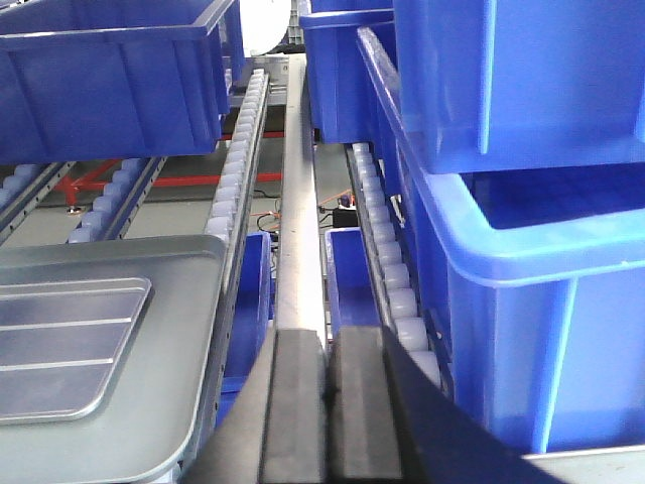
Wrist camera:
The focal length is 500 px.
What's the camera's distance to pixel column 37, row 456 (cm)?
29.5 centimeters
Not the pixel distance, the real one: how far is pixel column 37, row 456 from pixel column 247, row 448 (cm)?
28.7 centimeters
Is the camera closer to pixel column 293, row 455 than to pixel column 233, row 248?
Yep
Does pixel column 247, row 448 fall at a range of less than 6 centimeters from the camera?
Nope
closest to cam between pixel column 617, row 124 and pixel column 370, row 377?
Pixel column 370, row 377
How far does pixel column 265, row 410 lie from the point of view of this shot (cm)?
8.5 centimeters
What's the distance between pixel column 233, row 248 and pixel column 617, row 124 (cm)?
35.4 centimeters
